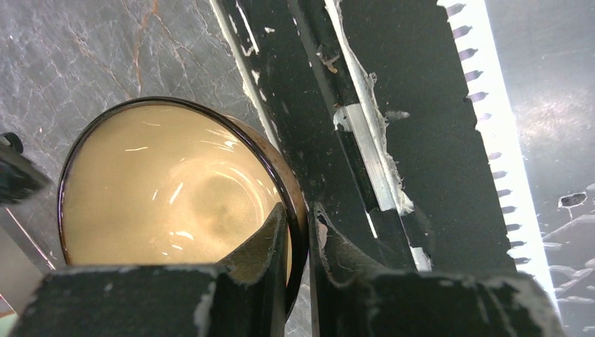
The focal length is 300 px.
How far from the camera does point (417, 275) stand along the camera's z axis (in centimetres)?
3.3

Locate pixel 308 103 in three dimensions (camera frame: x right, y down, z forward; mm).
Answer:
(4, -40, 185)

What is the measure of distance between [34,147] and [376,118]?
13.04 inches

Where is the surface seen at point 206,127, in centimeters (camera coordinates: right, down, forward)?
(-4.7, -2.1, 15.1)

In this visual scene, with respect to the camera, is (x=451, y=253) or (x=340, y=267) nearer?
(x=340, y=267)

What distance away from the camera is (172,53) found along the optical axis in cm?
20.7

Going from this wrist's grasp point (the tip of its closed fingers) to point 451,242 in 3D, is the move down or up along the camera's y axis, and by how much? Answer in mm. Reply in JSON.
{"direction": "down", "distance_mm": 25}

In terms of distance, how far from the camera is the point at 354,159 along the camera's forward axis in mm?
187

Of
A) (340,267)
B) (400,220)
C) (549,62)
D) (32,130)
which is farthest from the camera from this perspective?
(32,130)

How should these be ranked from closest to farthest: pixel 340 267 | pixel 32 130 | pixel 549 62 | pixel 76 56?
1. pixel 340 267
2. pixel 549 62
3. pixel 76 56
4. pixel 32 130

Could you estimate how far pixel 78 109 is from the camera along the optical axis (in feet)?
0.843

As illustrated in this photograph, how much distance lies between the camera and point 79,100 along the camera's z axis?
0.828ft

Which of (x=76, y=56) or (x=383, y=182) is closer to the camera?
(x=383, y=182)

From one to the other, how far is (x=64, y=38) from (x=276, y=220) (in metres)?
0.246

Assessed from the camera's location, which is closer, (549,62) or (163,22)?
(549,62)

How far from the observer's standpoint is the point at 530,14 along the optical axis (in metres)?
0.135

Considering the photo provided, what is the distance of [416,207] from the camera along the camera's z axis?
0.592 feet

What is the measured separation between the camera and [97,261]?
0.541 ft

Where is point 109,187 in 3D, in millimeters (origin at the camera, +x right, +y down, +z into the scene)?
(-106, 10, 165)

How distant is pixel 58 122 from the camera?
0.271m

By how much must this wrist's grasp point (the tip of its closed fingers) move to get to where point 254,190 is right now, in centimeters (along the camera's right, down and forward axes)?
(-2.6, -0.6, 2.8)

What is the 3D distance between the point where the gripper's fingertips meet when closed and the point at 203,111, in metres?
0.062

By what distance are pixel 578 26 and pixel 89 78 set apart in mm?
311

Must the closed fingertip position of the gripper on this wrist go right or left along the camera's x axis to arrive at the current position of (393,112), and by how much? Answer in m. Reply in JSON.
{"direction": "right", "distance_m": 0.052}

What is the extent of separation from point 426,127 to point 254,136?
3.69 inches

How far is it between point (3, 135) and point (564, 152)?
1.473ft
